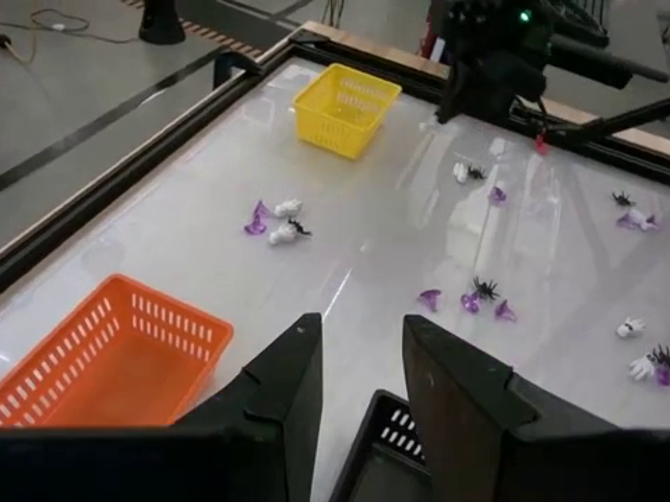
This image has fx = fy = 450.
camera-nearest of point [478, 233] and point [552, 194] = Point [478, 233]
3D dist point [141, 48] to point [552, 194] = 266.1 centimetres
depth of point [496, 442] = 6.2 centimetres
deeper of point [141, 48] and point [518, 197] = Point [141, 48]
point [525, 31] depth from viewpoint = 47.1 centimetres
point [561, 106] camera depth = 83.5 centimetres
